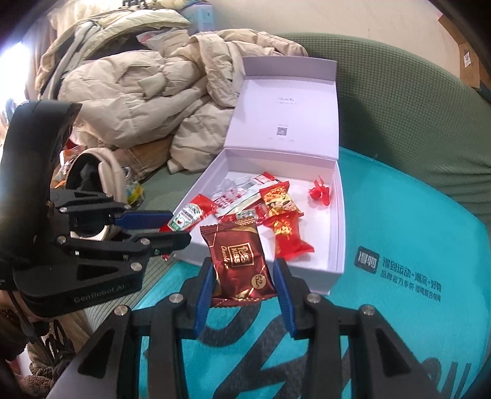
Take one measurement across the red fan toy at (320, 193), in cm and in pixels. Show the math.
Actual size ≈ 3.9 cm
Edges: (314, 186), (329, 204)
Apparent size = √((329 − 314)² + (204 − 186)²) = 23 px
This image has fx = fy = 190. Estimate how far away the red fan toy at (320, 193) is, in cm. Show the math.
Distance = focal length × actual size / apparent size = 190 × 3.9 / 23 = 32.2 cm
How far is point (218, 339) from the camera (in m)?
0.187
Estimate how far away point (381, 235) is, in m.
0.251
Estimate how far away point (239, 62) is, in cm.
37.4
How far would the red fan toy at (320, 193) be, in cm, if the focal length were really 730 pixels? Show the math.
Distance = focal length × actual size / apparent size = 730 × 3.9 / 23 = 123.8 cm
